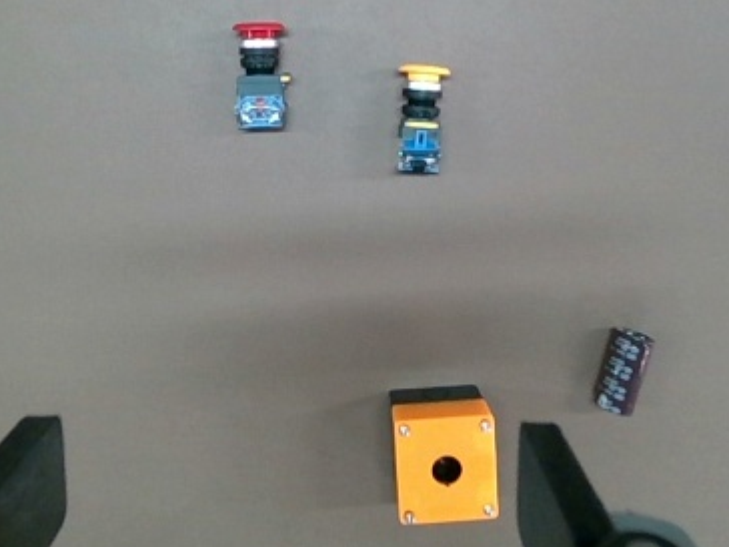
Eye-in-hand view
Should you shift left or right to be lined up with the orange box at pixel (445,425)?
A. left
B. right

B. right

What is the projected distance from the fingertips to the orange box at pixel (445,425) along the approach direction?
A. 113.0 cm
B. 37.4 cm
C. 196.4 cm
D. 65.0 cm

B. 37.4 cm

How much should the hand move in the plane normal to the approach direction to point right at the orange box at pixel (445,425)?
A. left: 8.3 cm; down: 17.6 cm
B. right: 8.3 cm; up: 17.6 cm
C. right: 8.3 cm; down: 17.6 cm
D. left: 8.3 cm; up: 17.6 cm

C. right: 8.3 cm; down: 17.6 cm

